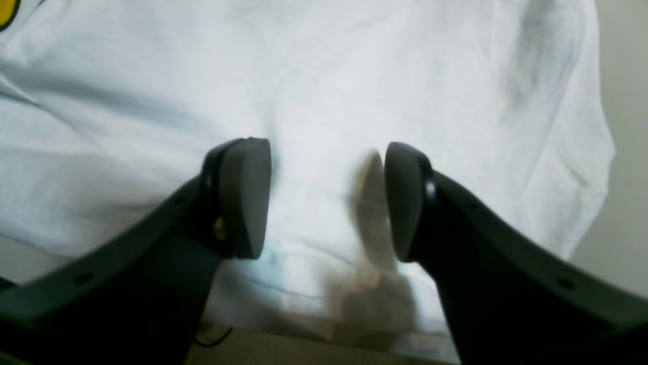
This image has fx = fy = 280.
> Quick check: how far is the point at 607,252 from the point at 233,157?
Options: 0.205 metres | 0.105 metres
0.205 metres
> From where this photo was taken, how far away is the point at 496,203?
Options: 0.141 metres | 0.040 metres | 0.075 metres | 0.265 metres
0.141 metres
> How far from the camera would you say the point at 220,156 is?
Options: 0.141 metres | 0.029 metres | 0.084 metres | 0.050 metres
0.084 metres
